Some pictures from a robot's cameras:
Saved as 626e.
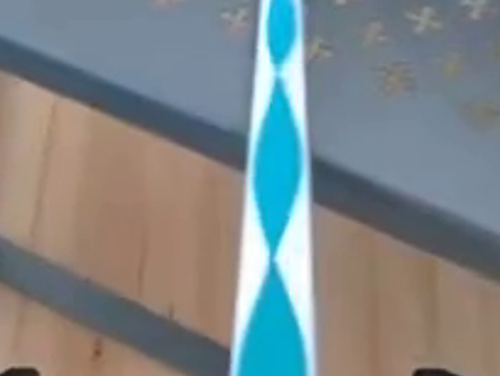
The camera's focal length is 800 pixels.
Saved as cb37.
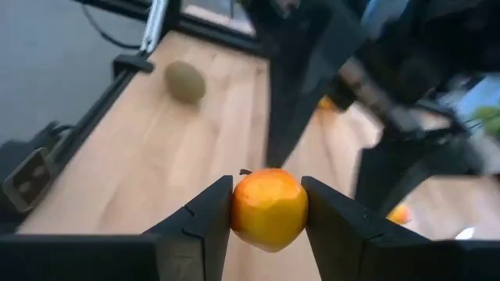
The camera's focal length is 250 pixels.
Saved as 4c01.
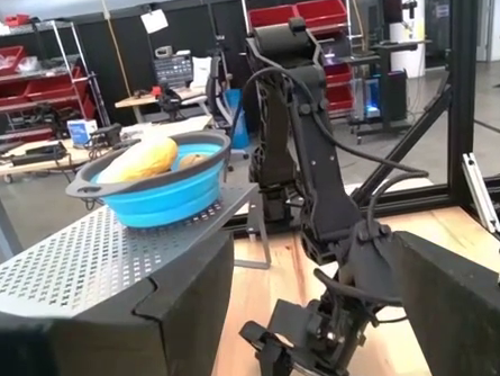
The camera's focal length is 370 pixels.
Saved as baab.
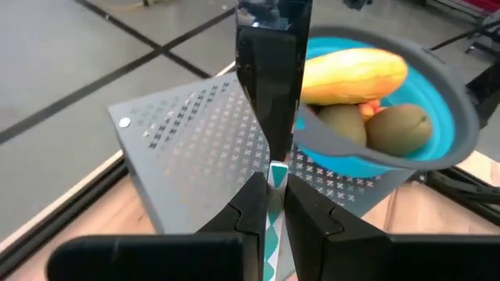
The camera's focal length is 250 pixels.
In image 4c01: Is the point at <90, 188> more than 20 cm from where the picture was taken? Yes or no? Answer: Yes
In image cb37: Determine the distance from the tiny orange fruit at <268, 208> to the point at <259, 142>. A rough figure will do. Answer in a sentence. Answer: From the tiny orange fruit at <268, 208> to the point at <259, 142> it is 29 cm.
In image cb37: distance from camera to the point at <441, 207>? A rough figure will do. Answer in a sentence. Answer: The photo places the point at <441, 207> at a depth of 40 cm.
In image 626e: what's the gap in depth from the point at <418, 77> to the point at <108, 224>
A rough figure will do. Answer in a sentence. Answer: The offset in depth of the point at <108, 224> relative to the point at <418, 77> is 15 cm.
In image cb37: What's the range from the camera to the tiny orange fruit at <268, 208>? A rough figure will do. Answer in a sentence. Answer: The photo places the tiny orange fruit at <268, 208> at a depth of 8 cm.
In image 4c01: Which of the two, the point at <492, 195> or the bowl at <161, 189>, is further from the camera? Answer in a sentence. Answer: Checking the point at <492, 195> against the bowl at <161, 189>, the farther from the camera turns out to be the point at <492, 195>.
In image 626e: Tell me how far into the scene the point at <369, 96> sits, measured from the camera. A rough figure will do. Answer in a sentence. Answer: The distance from the camera to the point at <369, 96> is 15 cm.
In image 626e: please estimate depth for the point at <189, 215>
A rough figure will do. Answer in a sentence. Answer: Relative to the camera, the point at <189, 215> sits at a depth of 31 cm.
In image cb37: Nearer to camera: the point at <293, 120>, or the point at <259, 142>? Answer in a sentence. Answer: For the point at <293, 120> versus the point at <259, 142>, closer to the camera is the point at <293, 120>.
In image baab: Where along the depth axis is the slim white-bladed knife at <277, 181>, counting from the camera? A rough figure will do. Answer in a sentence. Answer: The camera is separated from the slim white-bladed knife at <277, 181> by 10 cm.
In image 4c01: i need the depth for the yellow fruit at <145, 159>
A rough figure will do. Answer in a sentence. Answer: Seen from the camera, the yellow fruit at <145, 159> lies at a depth of 47 cm.
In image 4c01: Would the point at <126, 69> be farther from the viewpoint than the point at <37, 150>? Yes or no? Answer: Yes
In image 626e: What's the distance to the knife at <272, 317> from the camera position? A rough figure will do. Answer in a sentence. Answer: The camera depth at the knife at <272, 317> is 11 cm.
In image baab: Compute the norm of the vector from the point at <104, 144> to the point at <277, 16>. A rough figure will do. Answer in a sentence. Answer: distance from the point at <104, 144> to the point at <277, 16> is roughly 141 cm
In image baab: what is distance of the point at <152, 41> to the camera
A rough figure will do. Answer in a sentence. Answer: The depth of the point at <152, 41> is 182 cm.
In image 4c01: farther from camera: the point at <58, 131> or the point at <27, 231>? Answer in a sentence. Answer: Between the point at <58, 131> and the point at <27, 231>, the object deeper in the scene is the point at <27, 231>.
